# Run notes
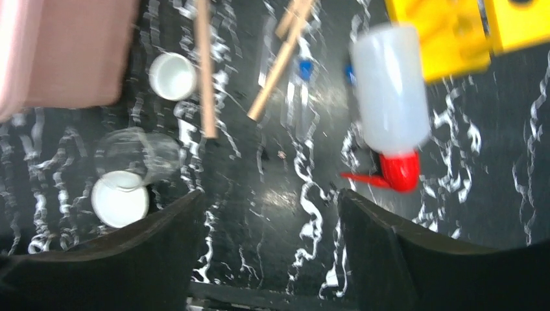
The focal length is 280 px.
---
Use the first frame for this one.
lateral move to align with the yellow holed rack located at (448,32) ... 0.18m to the right.
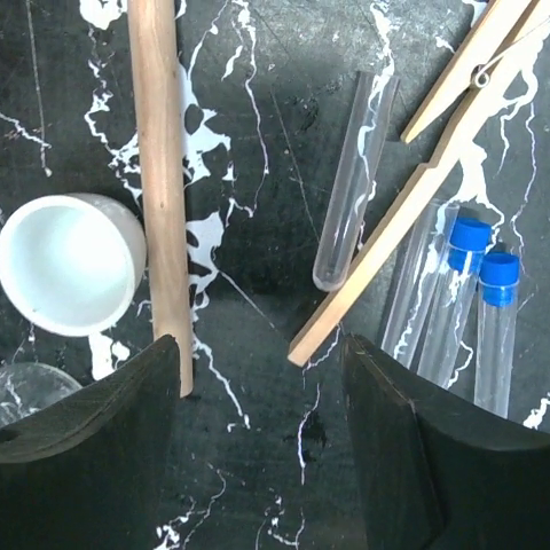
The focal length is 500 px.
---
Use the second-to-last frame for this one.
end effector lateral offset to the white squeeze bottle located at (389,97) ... 0.11m to the right.
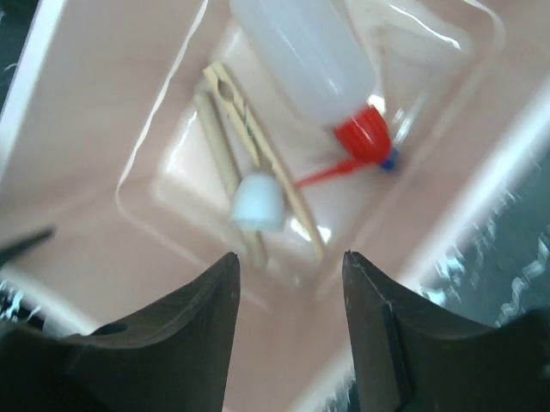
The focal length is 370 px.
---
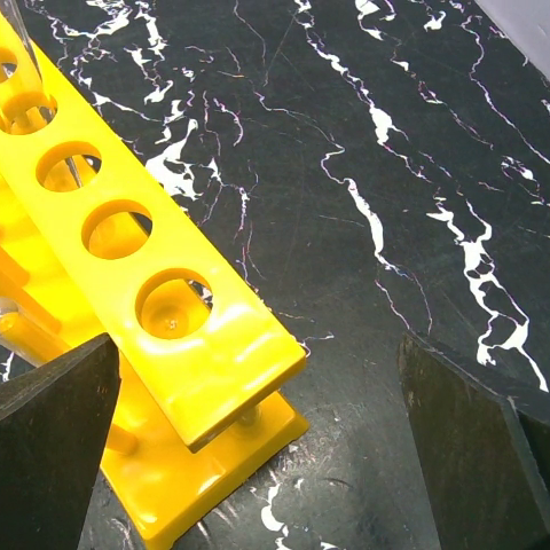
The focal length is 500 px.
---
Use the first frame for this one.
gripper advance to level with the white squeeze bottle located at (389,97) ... 0.11m.
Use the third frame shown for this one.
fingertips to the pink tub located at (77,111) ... 0.15m.
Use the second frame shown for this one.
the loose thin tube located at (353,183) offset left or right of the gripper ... 0.04m to the right.
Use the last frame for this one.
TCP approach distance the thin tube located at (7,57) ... 0.08m.
